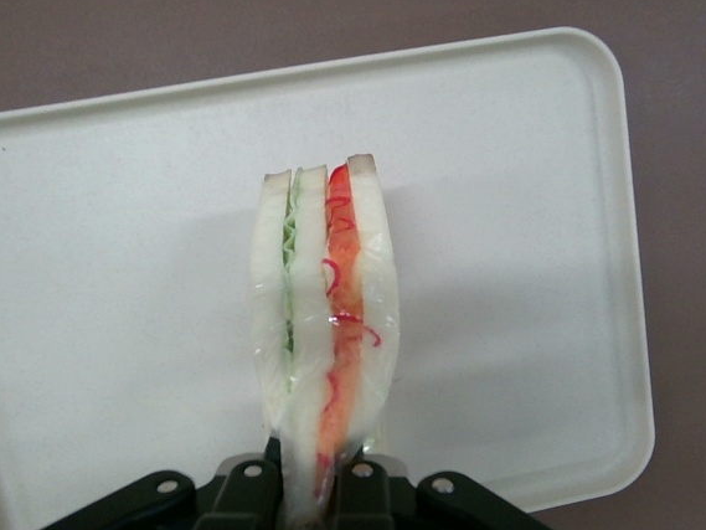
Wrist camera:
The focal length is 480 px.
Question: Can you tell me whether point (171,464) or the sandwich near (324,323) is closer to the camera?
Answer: sandwich near (324,323)

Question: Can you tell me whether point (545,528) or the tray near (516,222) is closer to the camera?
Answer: point (545,528)

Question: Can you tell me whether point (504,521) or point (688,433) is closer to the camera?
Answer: point (504,521)

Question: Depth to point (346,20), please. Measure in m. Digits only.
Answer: 0.256

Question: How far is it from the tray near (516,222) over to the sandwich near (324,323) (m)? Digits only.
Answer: 0.162

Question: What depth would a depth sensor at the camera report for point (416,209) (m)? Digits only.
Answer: 0.266

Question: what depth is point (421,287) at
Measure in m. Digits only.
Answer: 0.270

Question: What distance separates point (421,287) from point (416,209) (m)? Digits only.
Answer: 0.044

